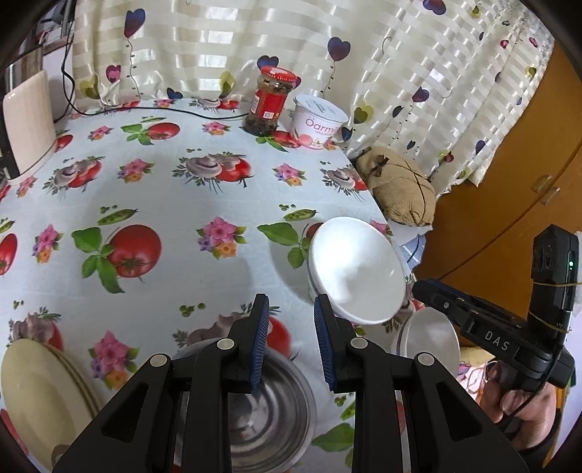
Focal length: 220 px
Query: Locate a steel bowl and estimate the distance from the camera (inches).
Result: (x=268, y=411), 6 inches
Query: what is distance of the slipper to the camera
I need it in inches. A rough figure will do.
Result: Not visible.
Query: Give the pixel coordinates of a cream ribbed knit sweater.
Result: Cream ribbed knit sweater not visible.
Query: Assess if the spot at pixel (x=282, y=392) is at a larger distance from the camera than the single white bowl at pixel (x=429, y=338). Reply YES or NO.
Result: NO.
